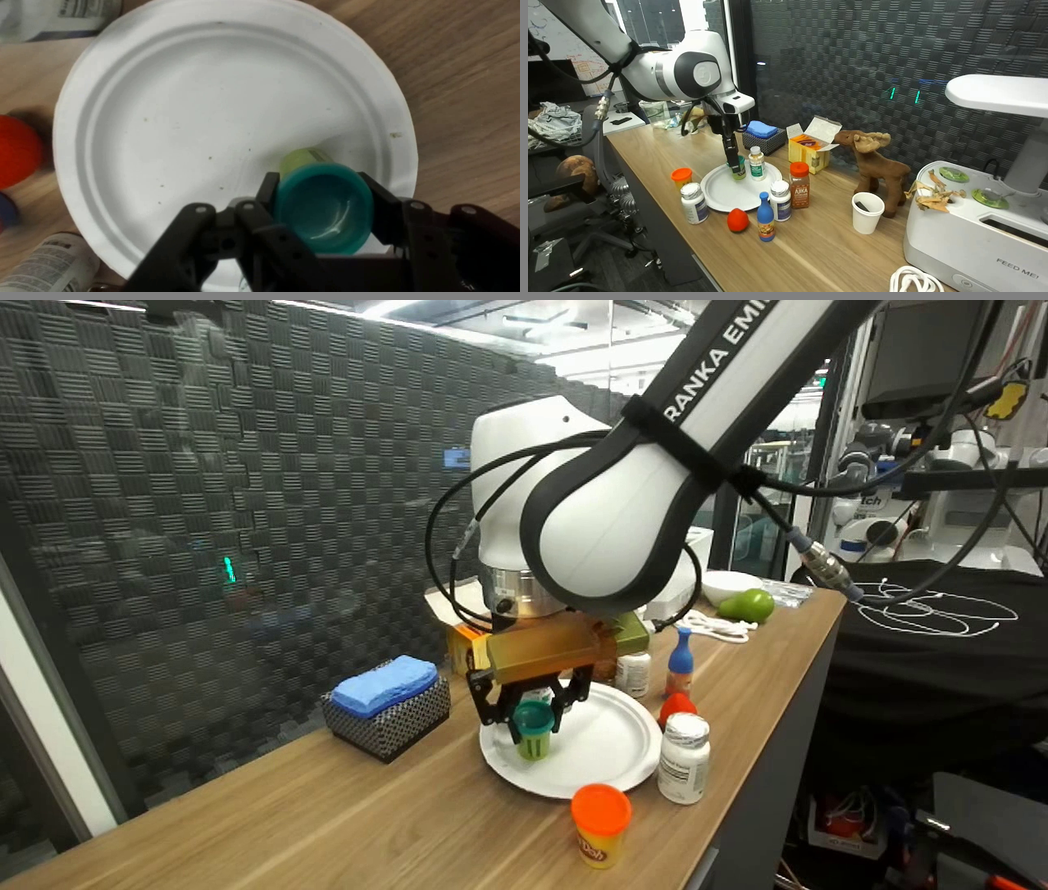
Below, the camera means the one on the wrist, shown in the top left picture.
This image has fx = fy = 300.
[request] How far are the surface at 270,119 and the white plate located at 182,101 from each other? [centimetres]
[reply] approx. 5.4 cm
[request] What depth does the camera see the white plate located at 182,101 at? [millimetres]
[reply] approx. 180 mm
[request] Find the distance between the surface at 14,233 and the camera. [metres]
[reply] approx. 0.229 m
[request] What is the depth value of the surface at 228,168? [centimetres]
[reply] approx. 19.8 cm
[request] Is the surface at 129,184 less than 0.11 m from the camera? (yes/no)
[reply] no
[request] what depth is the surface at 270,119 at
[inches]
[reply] approx. 7.2 in
